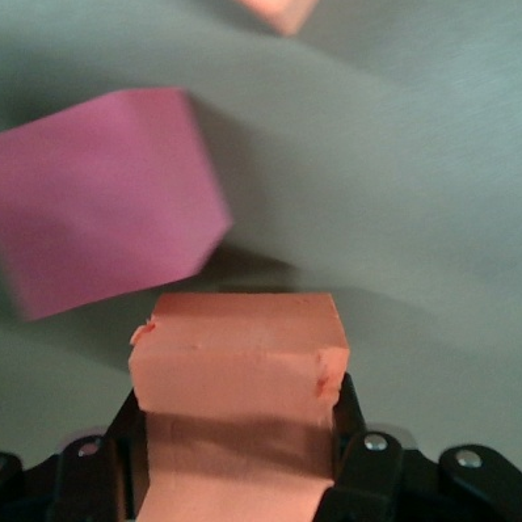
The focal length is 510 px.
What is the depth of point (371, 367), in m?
0.222
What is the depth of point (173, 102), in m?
0.190
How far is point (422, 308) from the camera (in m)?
0.213
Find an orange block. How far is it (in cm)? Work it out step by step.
Location: (239, 374)
Opposite edges: (142, 407), (332, 407)
Span in the image = 332 − 142 = 190 px
Physical span ≈ 5.0 cm
Depth = focal length × physical span / span in the image = 510 × 5.0 / 190 = 13.4 cm
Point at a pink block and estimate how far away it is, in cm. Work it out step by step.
Location: (99, 203)
Opposite edges: (63, 111), (128, 291)
Span in the image = √((128 − 63)² + (291 − 111)²) = 191 px
Physical span ≈ 5.9 cm
Depth = focal length × physical span / span in the image = 510 × 5.9 / 191 = 15.8 cm
